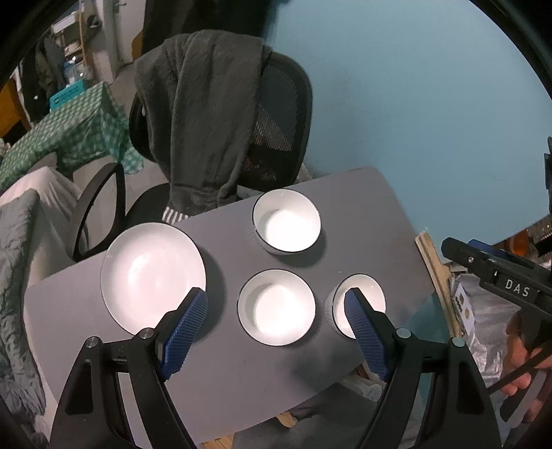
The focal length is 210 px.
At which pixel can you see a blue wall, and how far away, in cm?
[414, 86], 30.3 cm

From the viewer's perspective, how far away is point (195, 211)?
561mm

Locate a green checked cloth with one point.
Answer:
(69, 131)

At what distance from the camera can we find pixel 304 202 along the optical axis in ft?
1.155

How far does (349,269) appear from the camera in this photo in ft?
1.258

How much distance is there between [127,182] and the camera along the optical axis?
1020 mm

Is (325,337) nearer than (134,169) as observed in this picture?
Yes

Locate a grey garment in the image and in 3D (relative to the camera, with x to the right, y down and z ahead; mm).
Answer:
(204, 114), at (-152, -252, 383)

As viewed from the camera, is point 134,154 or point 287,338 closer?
point 287,338

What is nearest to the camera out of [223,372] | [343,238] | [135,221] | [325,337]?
[223,372]

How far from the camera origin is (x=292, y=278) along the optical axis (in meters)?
0.303

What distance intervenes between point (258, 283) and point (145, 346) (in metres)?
0.253

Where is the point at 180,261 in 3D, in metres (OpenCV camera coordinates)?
(-0.141, 0.045, 0.294)

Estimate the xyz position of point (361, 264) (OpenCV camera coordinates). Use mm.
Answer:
(173, 65, 393)

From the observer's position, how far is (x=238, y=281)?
0.329m

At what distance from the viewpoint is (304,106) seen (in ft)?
1.152

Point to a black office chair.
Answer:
[276, 114]

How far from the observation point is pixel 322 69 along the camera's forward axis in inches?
19.67

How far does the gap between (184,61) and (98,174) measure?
1.162ft

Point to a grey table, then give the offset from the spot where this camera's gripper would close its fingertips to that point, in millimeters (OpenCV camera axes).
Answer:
(362, 214), offset (194, -74, 307)

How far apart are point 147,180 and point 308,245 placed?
3.718ft

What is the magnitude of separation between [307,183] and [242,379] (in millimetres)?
387
